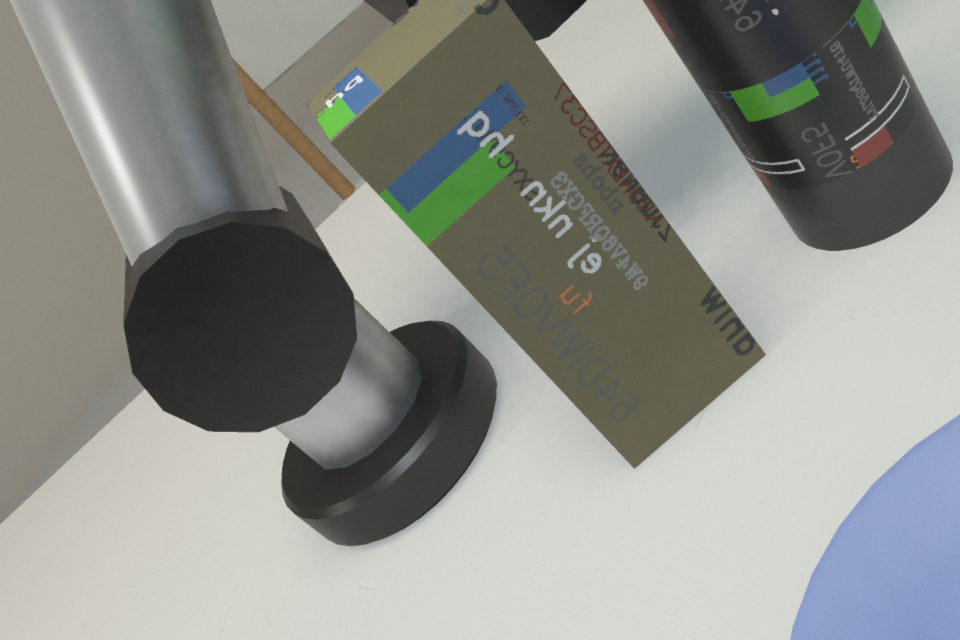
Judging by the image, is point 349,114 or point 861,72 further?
point 861,72

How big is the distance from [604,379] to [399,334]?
8.01 inches

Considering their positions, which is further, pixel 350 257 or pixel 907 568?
pixel 350 257

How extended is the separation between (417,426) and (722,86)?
22.5 cm

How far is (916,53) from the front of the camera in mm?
493

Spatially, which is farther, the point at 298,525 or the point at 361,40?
the point at 361,40

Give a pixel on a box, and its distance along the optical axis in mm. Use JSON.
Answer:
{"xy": [537, 217], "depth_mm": 357}

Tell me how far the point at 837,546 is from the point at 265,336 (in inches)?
10.34

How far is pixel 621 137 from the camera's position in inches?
25.13

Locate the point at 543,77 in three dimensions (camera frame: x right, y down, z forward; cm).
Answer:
(2.3, -8.6, 33.6)

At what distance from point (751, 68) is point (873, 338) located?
0.120 meters

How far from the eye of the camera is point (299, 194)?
10.826 feet

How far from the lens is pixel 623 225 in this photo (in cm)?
36.9

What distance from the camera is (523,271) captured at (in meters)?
0.364

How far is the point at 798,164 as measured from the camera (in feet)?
1.314

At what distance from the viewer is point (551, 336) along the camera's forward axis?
1.245 feet

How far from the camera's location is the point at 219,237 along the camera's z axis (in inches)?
16.38

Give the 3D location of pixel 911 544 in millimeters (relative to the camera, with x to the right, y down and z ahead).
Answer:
(135, 70, 296)
